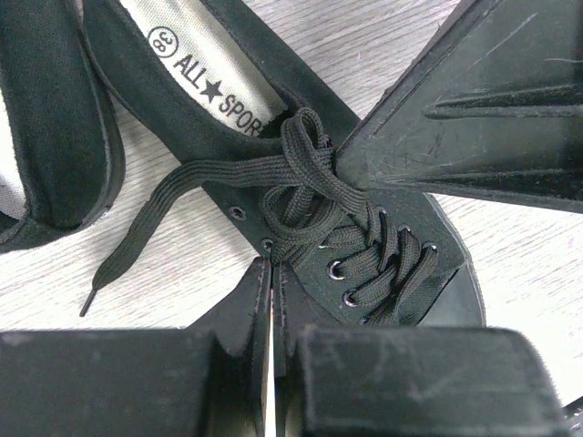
Looking at this photo, is the point at (x=277, y=162) or the point at (x=576, y=91) farther from where the picture was taken? Use a full sentence.

Of the point at (x=277, y=162) and the point at (x=576, y=91), the one with the larger depth is the point at (x=277, y=162).

What's the additional depth of the point at (x=127, y=178) compared with the point at (x=41, y=211)? Answer in inches. Use a full sentence.

The point at (x=127, y=178) is more remote from the camera than the point at (x=41, y=211) by 2.7 inches.

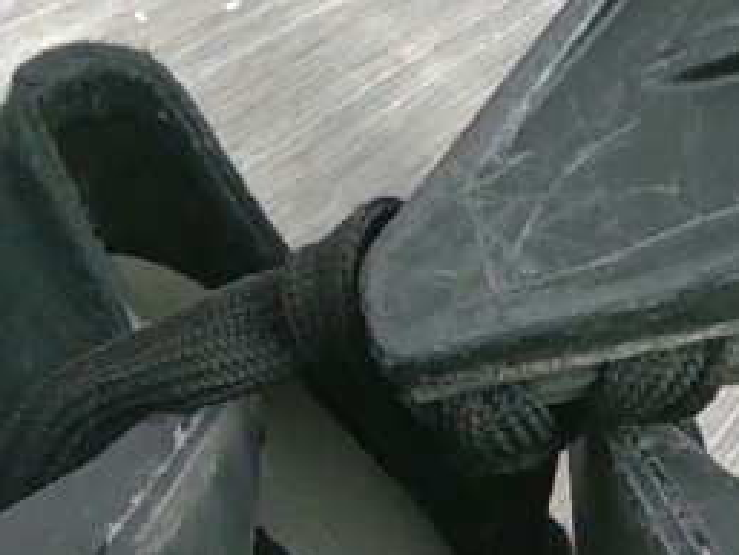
Looking at this photo, is the point at (x=355, y=421) or the point at (x=64, y=496) farther from where the picture was taken? Use a full sentence.

Of the point at (x=355, y=421) and the point at (x=64, y=496), the one with the larger depth is the point at (x=355, y=421).

What's the additional depth of the point at (x=7, y=182) compared with the point at (x=458, y=429)? Answer in inches. Use a full sentence.

The point at (x=7, y=182) is more remote from the camera than the point at (x=458, y=429) by 1.6 inches.

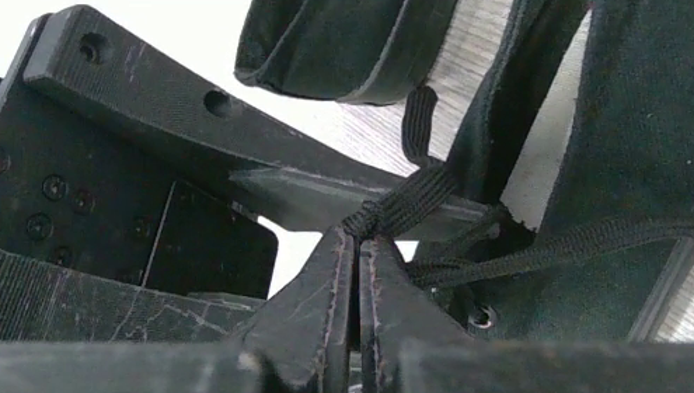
Looking at this photo, is the point at (x=484, y=253) or the point at (x=589, y=63) farther from where the picture was taken? Use a full sentence.

Of the point at (x=484, y=253) and the point at (x=589, y=63), the one with the larger depth is the point at (x=484, y=253).

